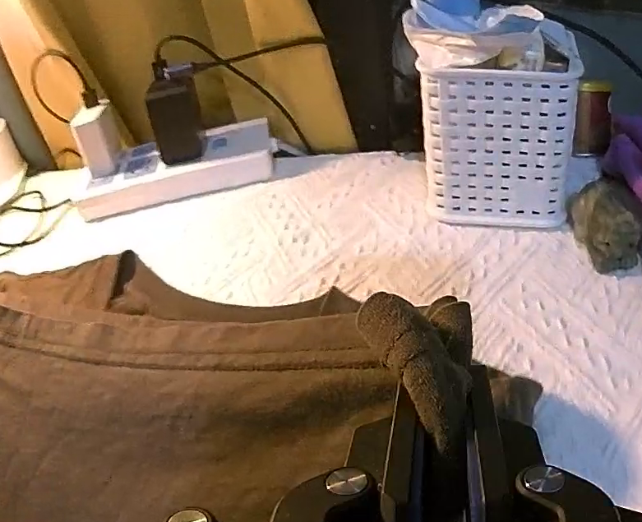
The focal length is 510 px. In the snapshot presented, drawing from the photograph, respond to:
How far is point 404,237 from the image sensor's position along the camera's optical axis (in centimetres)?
34.1

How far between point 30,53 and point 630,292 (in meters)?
0.541

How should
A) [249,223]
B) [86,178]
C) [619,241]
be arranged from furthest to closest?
[86,178] > [249,223] > [619,241]

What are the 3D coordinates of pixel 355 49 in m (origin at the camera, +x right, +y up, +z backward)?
(0.022, 0.171, -0.387)

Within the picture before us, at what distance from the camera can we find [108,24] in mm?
389

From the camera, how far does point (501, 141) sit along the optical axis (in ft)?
0.947

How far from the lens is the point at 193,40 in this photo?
0.369 m

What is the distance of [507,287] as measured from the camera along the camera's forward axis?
289mm

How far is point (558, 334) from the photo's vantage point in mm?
254

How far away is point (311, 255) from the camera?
34.6 centimetres

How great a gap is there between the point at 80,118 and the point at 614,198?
43.1cm

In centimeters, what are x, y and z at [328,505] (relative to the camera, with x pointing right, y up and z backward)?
(0.0, -3.7, -7.1)

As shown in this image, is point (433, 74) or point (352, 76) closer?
point (433, 74)

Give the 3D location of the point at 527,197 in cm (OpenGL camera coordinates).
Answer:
(13.4, 4.2, -31.0)

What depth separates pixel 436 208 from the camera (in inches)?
13.49

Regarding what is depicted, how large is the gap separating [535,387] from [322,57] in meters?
0.281

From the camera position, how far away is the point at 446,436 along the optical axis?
93 millimetres

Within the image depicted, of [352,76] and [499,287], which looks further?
[352,76]

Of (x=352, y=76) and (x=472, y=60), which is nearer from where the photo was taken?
(x=472, y=60)

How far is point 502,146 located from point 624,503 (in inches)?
8.51

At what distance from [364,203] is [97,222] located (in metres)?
0.242

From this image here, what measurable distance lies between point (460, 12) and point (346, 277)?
17.9 centimetres

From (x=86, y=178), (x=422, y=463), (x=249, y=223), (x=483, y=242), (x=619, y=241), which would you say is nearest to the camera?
(x=422, y=463)
